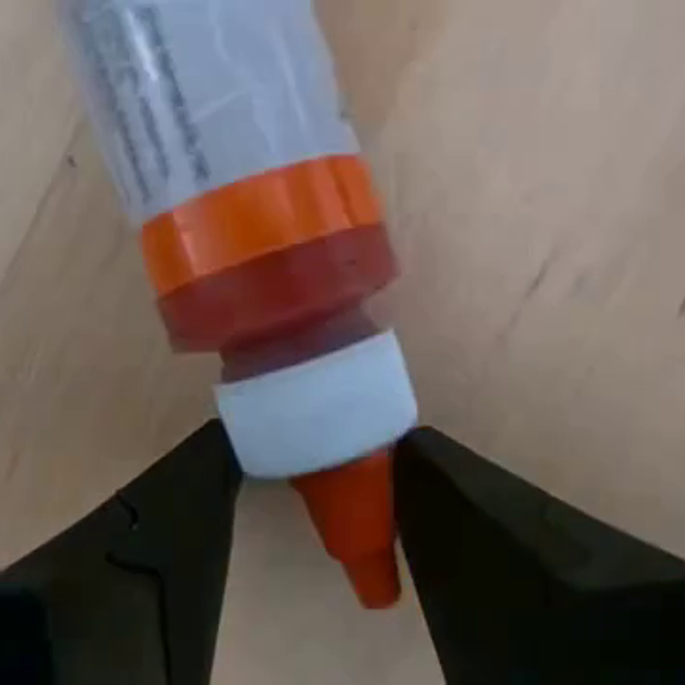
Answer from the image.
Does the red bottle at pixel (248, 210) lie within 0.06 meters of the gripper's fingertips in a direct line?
Yes.
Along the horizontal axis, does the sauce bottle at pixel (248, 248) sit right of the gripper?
No.
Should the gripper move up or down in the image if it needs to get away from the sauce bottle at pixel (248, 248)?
Down.
